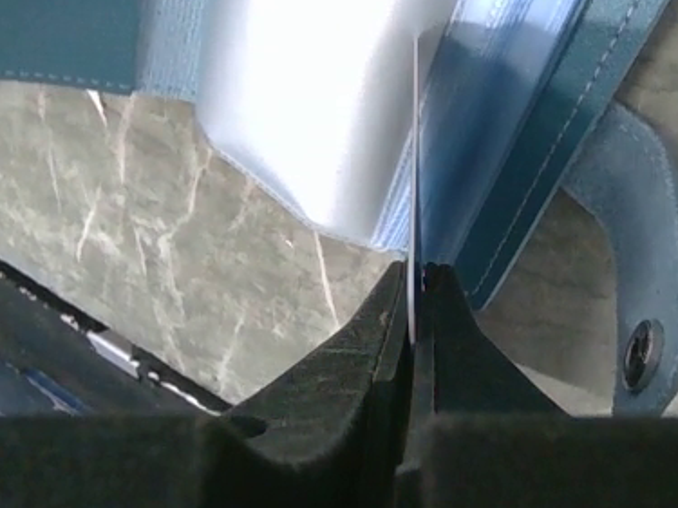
Taking pixel (619,84) as the reference, pixel (123,192) is farther away by 136 millimetres.
distance from pixel (172,55) to pixel (619,84) is roughly 103 millimetres
Depth-wise, of pixel (344,367) and pixel (516,134), the nearer is pixel (344,367).
Looking through the camera, pixel (172,55) is about 179 millimetres away.
